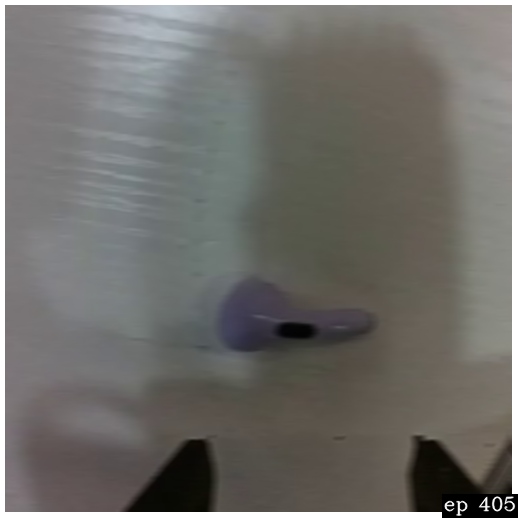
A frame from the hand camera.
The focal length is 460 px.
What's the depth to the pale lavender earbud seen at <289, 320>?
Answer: 0.097 m
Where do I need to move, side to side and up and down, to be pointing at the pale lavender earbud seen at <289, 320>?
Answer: 0.005 m to the left and 0.028 m up
